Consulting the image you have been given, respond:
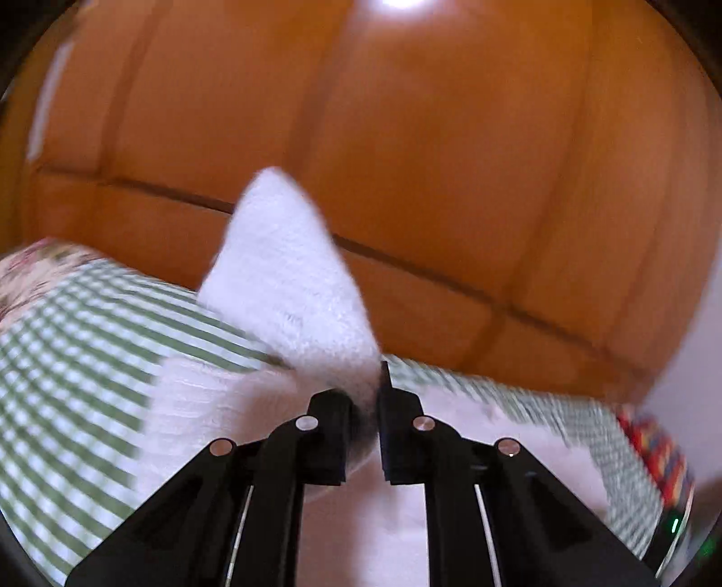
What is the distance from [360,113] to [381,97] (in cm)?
3.6

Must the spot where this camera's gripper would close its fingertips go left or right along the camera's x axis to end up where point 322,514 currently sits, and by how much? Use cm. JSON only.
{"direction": "left", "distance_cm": 2.7}

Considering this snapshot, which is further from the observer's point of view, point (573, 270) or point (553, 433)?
point (573, 270)

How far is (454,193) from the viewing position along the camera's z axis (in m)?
0.340

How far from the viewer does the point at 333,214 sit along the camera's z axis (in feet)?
1.156

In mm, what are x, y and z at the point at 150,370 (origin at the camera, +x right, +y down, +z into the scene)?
(-209, 68, 218)

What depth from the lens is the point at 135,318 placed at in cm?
25.5

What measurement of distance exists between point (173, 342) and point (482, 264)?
425 mm

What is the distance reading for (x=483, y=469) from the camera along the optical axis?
0.062 m

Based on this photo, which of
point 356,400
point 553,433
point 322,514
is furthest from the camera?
point 553,433

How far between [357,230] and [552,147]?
0.334 m

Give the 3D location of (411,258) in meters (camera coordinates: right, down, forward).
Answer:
(0.074, -0.062, 0.382)

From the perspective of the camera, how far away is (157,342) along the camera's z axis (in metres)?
0.248

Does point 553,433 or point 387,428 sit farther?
point 553,433

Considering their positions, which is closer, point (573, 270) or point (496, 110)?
point (496, 110)

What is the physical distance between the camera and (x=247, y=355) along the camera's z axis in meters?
0.296

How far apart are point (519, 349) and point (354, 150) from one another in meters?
0.444

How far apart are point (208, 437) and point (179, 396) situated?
0.171 feet

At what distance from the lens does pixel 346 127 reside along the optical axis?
0.299m

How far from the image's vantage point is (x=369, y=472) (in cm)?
21.0

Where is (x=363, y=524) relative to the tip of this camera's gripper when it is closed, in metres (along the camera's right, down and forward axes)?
(0.004, 0.138, 0.036)

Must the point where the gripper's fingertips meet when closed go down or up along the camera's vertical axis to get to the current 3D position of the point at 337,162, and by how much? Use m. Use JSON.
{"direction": "up", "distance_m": 0.212}

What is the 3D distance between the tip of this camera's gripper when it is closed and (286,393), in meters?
0.170

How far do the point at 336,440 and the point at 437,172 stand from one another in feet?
1.137

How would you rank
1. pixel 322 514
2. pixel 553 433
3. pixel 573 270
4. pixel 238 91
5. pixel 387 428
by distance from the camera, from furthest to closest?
pixel 573 270
pixel 553 433
pixel 238 91
pixel 322 514
pixel 387 428

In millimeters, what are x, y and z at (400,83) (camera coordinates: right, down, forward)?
(54, -277, 270)

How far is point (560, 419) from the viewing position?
0.384 m
